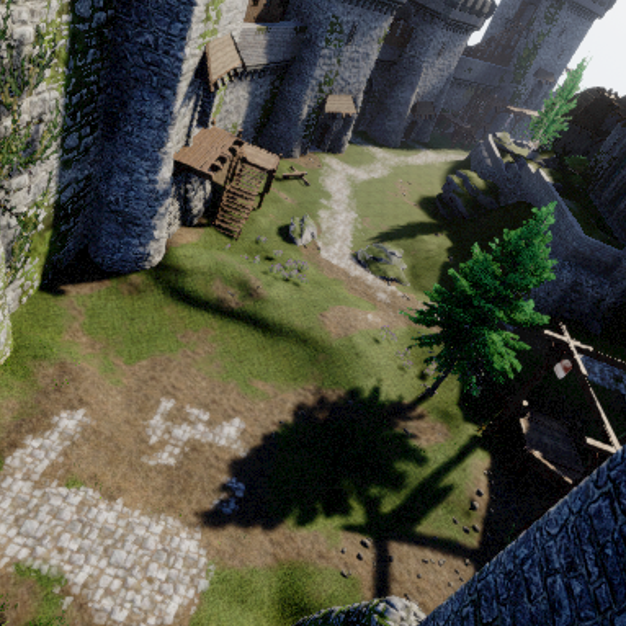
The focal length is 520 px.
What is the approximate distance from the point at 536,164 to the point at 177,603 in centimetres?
4909

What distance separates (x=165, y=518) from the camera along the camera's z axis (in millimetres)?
17265

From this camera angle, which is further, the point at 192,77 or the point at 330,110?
the point at 330,110

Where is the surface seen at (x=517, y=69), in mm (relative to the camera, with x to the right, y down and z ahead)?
(29836, -35660, 77812)

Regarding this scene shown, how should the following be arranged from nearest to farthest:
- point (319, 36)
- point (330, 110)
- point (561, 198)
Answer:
point (561, 198), point (319, 36), point (330, 110)

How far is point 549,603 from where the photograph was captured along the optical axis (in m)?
7.78

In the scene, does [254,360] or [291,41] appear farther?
[291,41]

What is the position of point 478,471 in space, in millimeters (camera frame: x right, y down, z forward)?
(7543, 7273, 24004)

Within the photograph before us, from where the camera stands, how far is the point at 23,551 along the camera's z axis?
583 inches

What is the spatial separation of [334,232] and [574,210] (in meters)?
17.9

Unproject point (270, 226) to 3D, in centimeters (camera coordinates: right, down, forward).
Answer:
(-303, -608, 3681)

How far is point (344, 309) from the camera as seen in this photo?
3103 centimetres

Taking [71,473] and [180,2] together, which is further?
[180,2]

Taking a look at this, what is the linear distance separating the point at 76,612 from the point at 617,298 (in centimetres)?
3624

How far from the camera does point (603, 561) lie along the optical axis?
714 cm

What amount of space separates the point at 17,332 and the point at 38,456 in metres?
6.24

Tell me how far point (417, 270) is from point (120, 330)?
76.7 feet

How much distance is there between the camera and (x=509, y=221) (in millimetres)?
43406

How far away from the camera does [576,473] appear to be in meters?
24.0

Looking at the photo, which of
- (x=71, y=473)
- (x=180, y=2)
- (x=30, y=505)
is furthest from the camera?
(x=180, y=2)

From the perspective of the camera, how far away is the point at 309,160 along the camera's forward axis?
50.0 meters

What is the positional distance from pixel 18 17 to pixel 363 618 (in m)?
18.9

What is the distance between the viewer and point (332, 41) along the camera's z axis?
144 feet
